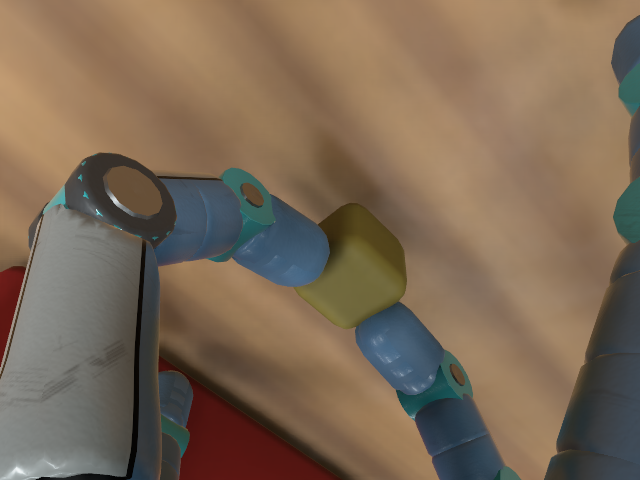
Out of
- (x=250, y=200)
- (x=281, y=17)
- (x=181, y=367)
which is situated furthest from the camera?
(x=181, y=367)

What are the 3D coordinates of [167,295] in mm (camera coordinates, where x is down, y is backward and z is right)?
(18, -165, -50)

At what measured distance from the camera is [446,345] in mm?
167

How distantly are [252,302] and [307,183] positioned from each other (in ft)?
0.159

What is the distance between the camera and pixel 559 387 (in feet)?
0.570

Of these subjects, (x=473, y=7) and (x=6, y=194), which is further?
(x=6, y=194)

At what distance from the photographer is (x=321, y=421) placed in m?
0.196

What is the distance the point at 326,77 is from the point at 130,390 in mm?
91

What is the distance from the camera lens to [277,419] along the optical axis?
197 mm

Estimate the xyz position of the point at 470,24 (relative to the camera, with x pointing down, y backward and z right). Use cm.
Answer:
(-4.8, -11.1, 3.4)

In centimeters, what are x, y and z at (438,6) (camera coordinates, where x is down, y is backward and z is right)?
(-5.1, -10.9, 2.6)

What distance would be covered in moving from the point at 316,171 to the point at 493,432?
0.127 metres

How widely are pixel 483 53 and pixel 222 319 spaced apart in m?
0.113

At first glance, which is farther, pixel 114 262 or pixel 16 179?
pixel 16 179

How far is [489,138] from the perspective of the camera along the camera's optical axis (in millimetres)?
125

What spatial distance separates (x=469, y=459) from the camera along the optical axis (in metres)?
0.107

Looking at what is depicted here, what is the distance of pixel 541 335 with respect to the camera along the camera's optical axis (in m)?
0.161

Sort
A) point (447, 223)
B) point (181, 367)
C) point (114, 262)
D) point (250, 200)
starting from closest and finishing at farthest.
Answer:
point (114, 262) < point (250, 200) < point (447, 223) < point (181, 367)

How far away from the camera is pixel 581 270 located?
14.6cm

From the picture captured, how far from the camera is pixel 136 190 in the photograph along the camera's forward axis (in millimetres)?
70

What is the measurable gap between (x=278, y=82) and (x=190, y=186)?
0.052 m
